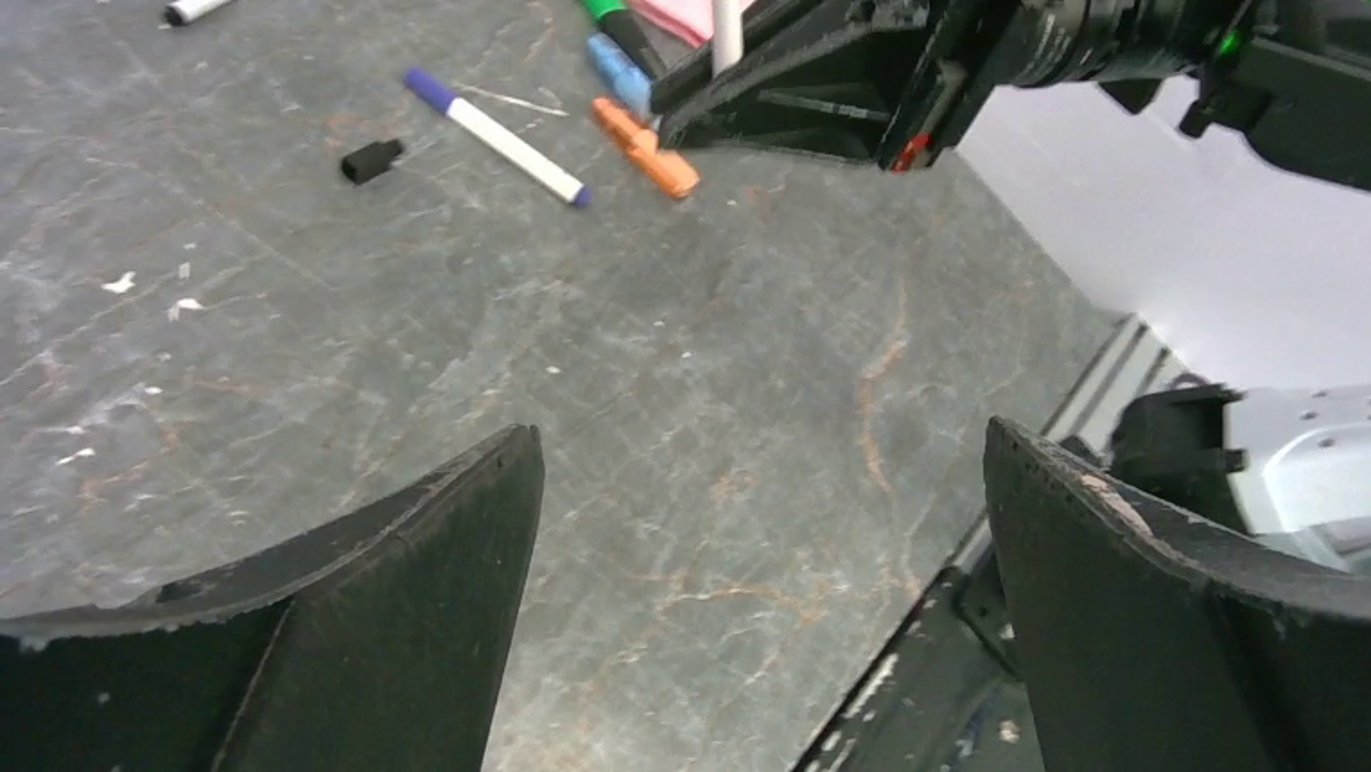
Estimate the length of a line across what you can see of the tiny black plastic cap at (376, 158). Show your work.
Real size ≈ 3.4 cm
Edge pixels: (343, 175), (401, 146)
Size in the image = sqrt((401 - 343)^2 + (175 - 146)^2) = 65 px
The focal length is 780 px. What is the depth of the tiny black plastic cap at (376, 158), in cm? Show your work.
Distance = focal length * real size / size in the image = 780 * 3.4 / 65 = 40.8 cm
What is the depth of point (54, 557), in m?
0.271
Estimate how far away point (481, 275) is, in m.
0.410
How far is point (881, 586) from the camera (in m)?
0.438
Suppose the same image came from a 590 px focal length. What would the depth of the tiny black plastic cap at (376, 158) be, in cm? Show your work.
Distance = focal length * real size / size in the image = 590 * 3.4 / 65 = 30.9 cm
